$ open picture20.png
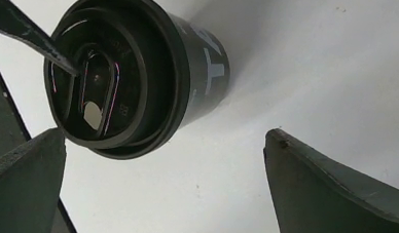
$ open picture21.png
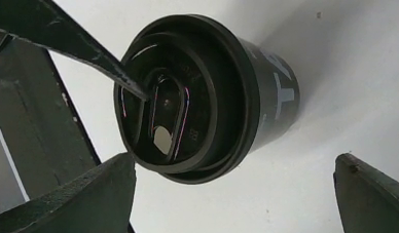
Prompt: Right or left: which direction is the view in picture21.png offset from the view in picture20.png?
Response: Left

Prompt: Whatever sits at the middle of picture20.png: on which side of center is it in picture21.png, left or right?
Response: Right

